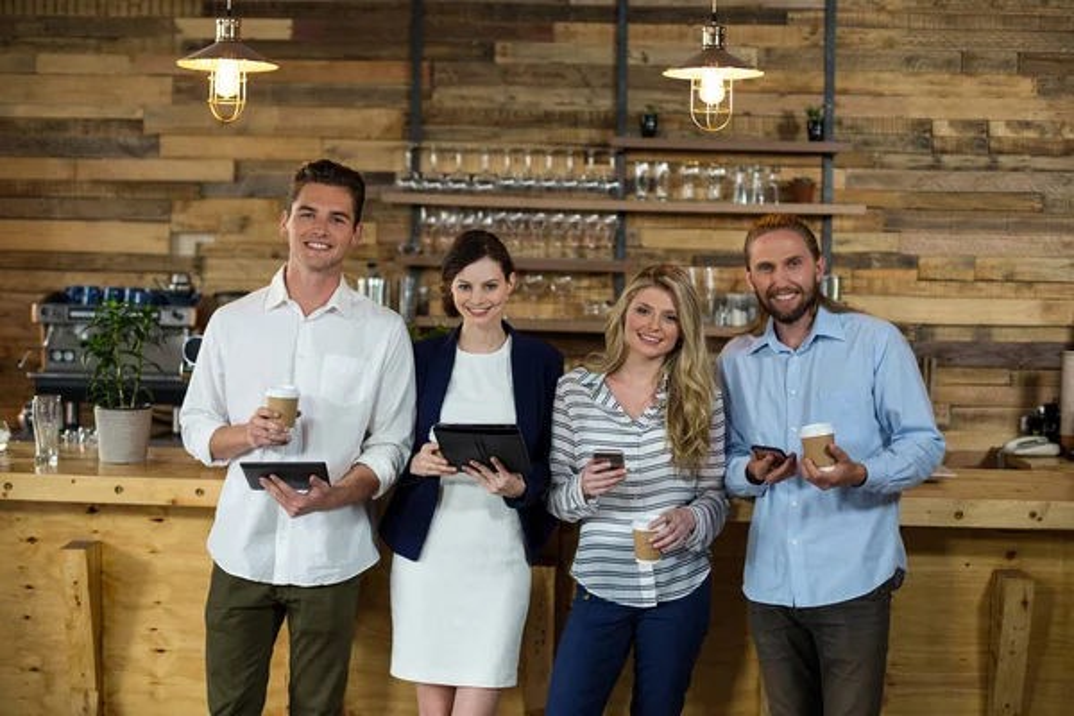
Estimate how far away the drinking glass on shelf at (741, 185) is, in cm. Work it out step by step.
Endpoints: (741, 167), (740, 204)
Real size ≈ 17.0 cm
Size in pixels = √((741 − 740)² + (204 − 167)²) = 37 px
Focal length ≈ 1380 px
Distance from the camera = focal length × real size ÷ size in pixels = 1380 × 17.0 ÷ 37 = 634.1 cm
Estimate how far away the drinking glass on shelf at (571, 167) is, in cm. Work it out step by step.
Endpoints: (572, 148), (571, 189)
Real size ≈ 18.3 cm
Size in pixels = √((572 − 571)² + (189 − 148)²) = 41 px
Distance from the camera = focal length × real size ÷ size in pixels = 1380 × 18.3 ÷ 41 = 616.0 cm
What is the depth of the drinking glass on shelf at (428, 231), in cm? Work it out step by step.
Endpoints: (431, 208), (428, 254)
Real size ≈ 21.1 cm
Size in pixels = √((431 − 428)² + (254 − 208)²) = 46 px
Distance from the camera = focal length × real size ÷ size in pixels = 1380 × 21.1 ÷ 46 = 633.0 cm
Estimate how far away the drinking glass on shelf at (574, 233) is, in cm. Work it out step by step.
Endpoints: (574, 214), (574, 258)
Real size ≈ 20.0 cm
Size in pixels = 258 − 214 = 44 px
Distance from the camera = focal length × real size ÷ size in pixels = 1380 × 20.0 ÷ 44 = 627.3 cm
